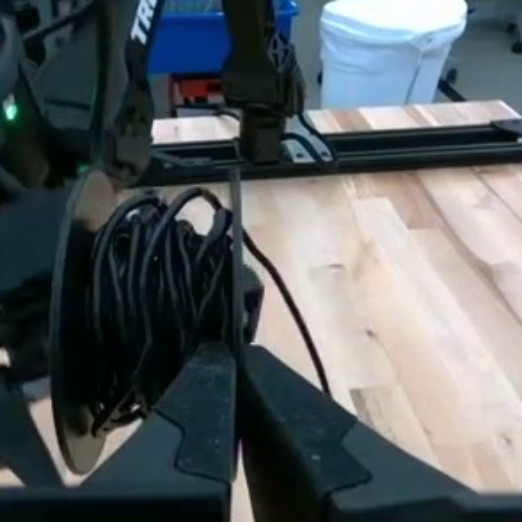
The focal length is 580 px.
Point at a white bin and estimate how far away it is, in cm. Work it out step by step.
Position in the image: (389, 31)
Opposite edges: (322, 49), (450, 46)
Size in the image = √((450 − 322)² + (49 − 46)²) = 128 px
Real size ≈ 37.5 cm
Depth = focal length × real size / size in the image = 580 × 37.5 / 128 = 169.9 cm
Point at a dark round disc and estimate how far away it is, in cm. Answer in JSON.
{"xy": [86, 441], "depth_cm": 12.6}
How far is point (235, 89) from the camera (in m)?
0.636
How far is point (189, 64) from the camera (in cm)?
206.2
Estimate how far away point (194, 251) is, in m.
0.125
